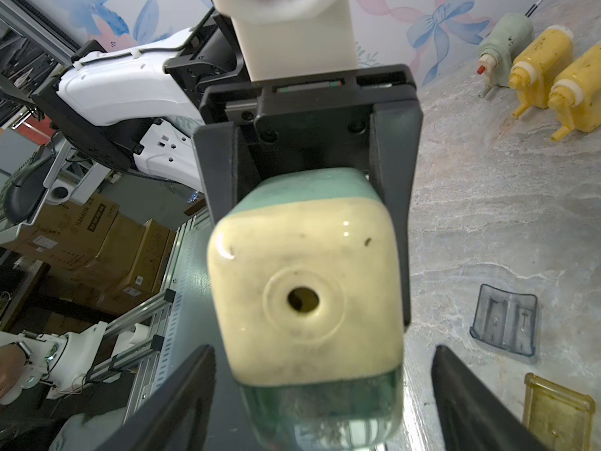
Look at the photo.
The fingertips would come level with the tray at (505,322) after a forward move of 16.7 cm.
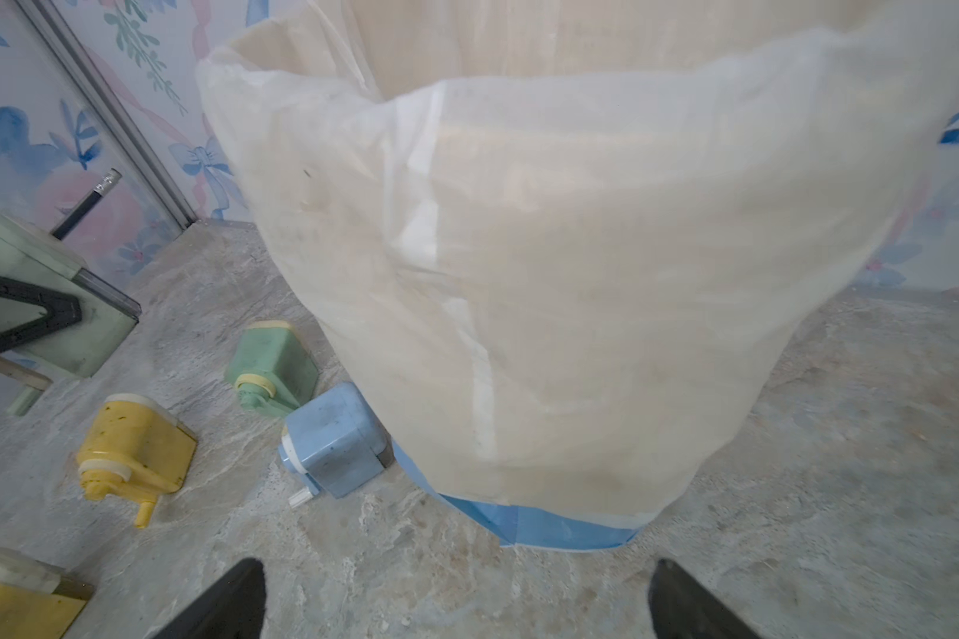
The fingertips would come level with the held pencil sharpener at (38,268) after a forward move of 17.0 cm.
